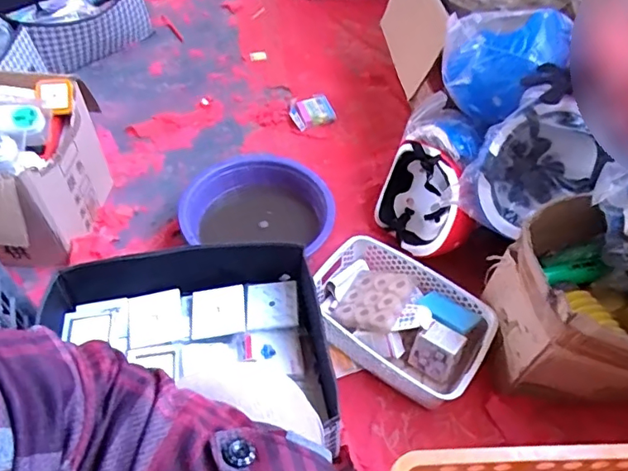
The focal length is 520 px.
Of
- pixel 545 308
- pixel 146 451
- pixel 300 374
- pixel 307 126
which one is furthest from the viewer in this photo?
pixel 307 126

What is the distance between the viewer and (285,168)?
1072mm

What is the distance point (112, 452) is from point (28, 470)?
4.6 cm

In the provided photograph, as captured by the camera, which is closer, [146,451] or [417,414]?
[146,451]

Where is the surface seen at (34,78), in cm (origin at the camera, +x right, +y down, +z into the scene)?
(-54.8, -30.7, 99.7)

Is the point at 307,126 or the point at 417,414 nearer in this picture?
the point at 417,414

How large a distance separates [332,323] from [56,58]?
137.3cm

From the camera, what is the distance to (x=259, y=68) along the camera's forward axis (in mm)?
1481

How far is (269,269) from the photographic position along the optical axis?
87.4 centimetres

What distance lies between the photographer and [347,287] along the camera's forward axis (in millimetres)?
945

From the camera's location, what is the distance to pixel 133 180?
125.1cm

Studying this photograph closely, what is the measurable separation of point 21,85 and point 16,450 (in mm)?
967

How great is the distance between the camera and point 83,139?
3.241 feet

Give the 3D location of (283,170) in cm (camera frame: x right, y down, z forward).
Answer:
(-6.4, -13.5, 107.2)

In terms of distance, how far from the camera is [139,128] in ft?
4.323

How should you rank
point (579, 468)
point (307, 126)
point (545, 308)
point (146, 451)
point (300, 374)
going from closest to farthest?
point (146, 451)
point (579, 468)
point (545, 308)
point (300, 374)
point (307, 126)

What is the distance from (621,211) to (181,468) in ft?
2.203

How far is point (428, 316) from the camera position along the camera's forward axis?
0.857 metres

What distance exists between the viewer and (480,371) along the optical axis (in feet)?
2.739

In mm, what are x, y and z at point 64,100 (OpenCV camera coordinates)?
(-491, -265, 1000)

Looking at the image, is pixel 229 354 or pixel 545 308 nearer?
pixel 545 308

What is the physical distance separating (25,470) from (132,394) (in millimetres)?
69

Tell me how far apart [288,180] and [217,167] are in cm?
15.3
